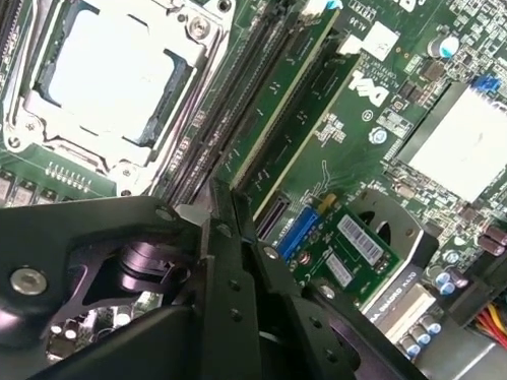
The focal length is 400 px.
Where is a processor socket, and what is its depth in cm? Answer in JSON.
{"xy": [122, 65], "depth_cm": 16.5}
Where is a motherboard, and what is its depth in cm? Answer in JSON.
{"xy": [357, 109], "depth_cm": 18.6}
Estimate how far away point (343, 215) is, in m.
0.179
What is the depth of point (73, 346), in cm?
23.1
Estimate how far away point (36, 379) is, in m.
0.062
